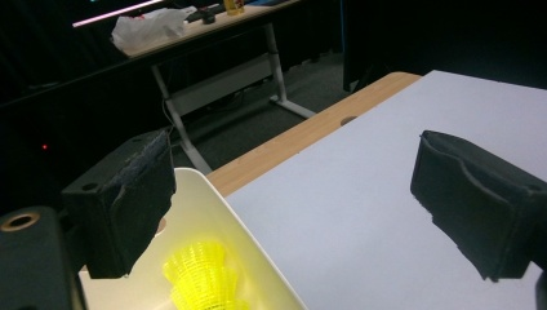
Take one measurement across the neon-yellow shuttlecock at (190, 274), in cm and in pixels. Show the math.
Actual size ≈ 7.0 cm
Edges: (165, 274), (235, 274)
Size in pixels = 235 - 165 = 70 px
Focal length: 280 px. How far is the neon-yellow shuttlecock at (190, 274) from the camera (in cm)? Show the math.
Depth = focal length · actual size / size in pixels = 280 · 7.0 / 70 = 28.0 cm
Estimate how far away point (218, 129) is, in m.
1.95
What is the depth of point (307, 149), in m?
0.49
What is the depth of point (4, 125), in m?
1.01
